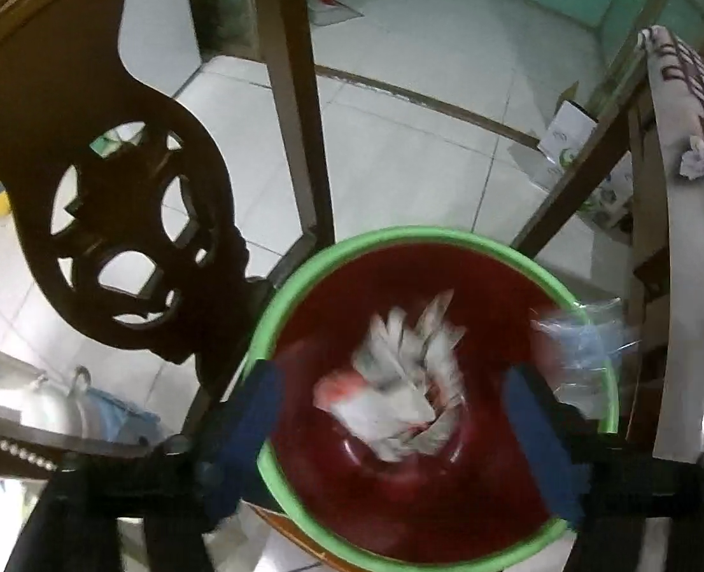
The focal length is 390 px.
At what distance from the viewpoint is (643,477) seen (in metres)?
0.057

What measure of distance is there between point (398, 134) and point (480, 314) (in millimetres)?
998

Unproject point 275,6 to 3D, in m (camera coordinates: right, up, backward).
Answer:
(-0.060, 0.197, -0.224)

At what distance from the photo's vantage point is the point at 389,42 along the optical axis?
139.3 centimetres

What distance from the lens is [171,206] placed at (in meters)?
1.050

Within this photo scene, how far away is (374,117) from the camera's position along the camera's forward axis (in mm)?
1196

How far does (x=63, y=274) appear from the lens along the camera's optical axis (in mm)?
184

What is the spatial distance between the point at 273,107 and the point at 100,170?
116.6cm

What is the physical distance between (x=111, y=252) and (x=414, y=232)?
0.206m

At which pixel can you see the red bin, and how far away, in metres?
(430, 509), 0.248 metres

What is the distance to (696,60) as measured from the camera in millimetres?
317

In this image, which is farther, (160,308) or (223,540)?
(223,540)

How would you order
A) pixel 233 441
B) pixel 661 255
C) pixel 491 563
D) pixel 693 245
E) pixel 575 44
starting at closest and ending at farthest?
pixel 233 441, pixel 491 563, pixel 693 245, pixel 661 255, pixel 575 44

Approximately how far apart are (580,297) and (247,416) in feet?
3.614

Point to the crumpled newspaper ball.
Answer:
(398, 401)

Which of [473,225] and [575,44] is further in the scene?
[575,44]

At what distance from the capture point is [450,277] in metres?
0.299

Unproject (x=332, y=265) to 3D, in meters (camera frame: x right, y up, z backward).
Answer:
(-0.013, 0.013, -0.255)

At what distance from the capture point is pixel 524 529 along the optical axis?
193 mm
